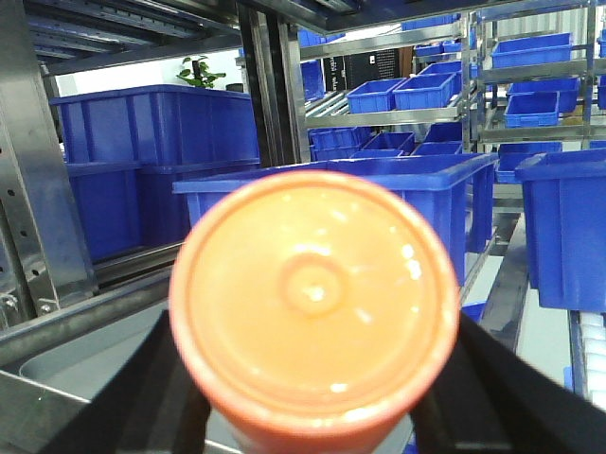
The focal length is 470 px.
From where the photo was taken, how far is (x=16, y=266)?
53.2cm

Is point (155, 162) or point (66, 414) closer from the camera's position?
point (66, 414)

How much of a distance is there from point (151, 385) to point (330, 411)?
0.04 meters

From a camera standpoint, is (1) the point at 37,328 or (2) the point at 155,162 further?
(2) the point at 155,162

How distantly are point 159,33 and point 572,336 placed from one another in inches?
40.42

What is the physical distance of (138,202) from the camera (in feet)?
2.94

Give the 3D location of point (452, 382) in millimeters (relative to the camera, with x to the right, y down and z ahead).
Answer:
(28, 33, 90)

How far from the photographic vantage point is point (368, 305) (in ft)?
0.28

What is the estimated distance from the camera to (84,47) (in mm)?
1179

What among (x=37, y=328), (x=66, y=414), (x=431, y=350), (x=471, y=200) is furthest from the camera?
(x=471, y=200)

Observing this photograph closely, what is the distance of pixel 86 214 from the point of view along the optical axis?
0.81 meters

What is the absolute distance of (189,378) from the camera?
0.300ft

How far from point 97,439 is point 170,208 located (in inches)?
32.69

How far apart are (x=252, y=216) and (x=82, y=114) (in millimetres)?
990

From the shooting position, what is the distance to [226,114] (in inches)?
39.10

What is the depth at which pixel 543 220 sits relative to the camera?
21.44 inches

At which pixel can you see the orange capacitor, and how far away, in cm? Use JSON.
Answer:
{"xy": [313, 297], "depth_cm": 8.5}

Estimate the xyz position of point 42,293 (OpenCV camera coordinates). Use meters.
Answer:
(-0.294, 0.093, 0.535)
